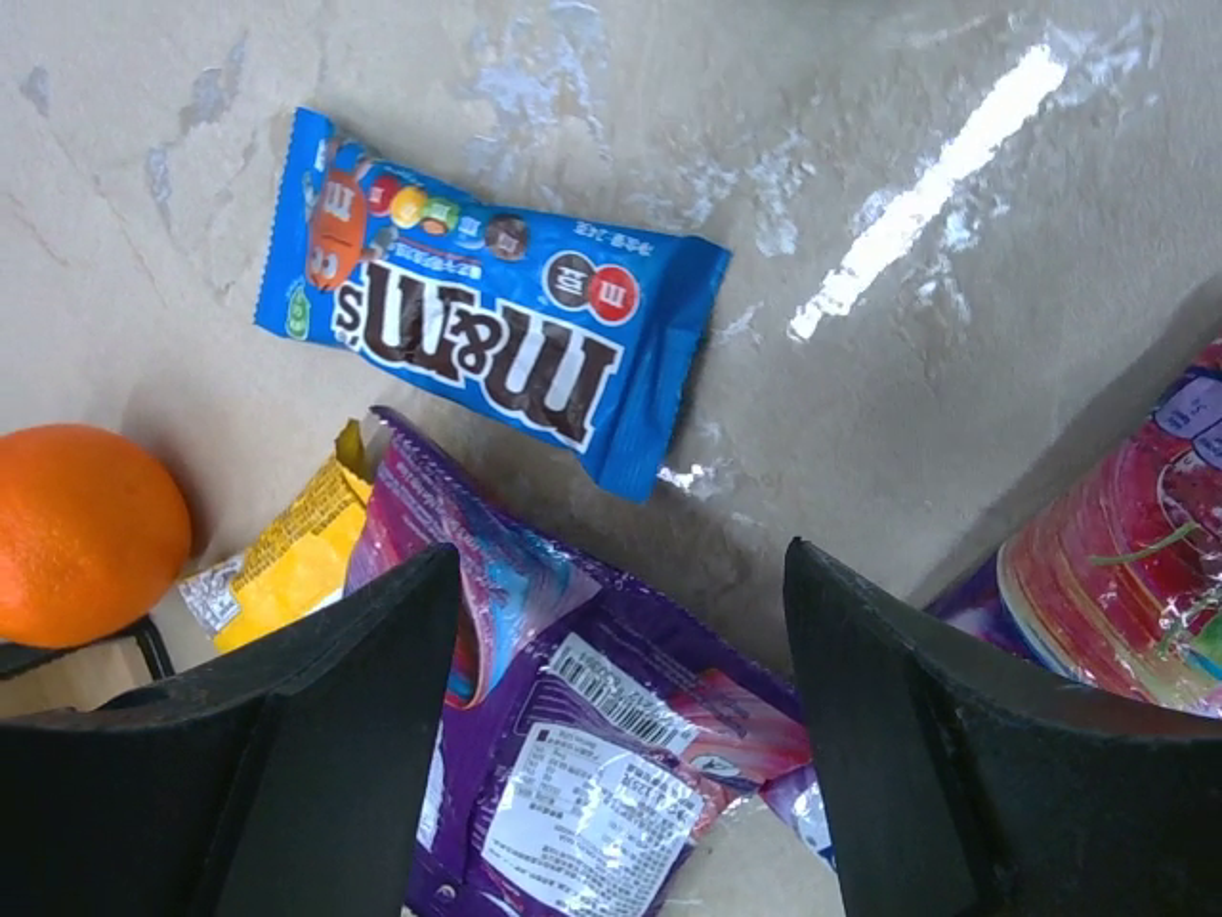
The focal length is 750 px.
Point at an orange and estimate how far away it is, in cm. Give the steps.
Pixel: (96, 524)
Edge pixels: (95, 428), (95, 639)
Apparent size = 639 - 428 = 211 px
True size ≈ 7.3 cm
Depth = focal length · true size / apparent size = 750 · 7.3 / 211 = 25.9 cm
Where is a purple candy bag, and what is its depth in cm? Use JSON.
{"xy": [604, 726], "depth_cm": 18.3}
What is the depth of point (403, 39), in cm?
20.4
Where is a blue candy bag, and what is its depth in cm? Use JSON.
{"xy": [554, 323], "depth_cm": 18.2}
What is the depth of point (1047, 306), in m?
0.153
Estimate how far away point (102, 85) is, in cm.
25.9
